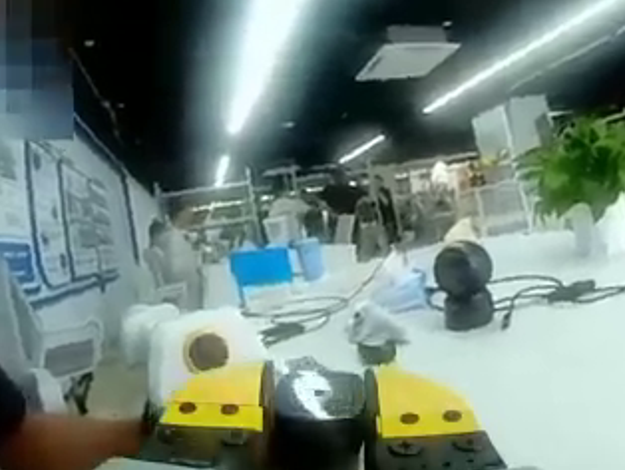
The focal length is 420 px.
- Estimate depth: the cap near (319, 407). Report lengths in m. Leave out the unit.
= 0.09
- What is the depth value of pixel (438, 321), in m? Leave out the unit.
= 0.69
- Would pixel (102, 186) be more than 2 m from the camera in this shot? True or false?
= True
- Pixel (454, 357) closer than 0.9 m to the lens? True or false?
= True
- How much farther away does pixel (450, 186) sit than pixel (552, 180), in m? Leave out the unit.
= 4.25
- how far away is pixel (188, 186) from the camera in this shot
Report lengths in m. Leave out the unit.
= 5.82
